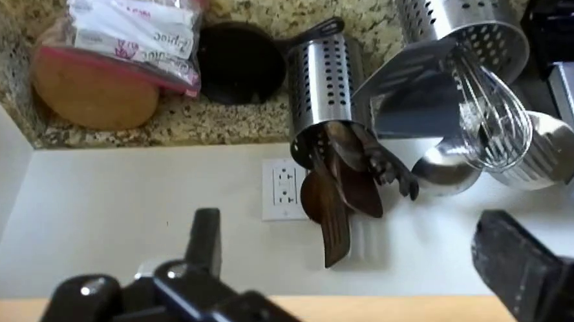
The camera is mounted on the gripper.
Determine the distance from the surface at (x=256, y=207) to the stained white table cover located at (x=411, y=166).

I don't see any stained white table cover in this image.

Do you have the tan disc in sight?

Yes

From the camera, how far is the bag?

~0.607 meters

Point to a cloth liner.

I don't see a cloth liner.

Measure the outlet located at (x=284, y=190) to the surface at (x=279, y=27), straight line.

~0.241 meters

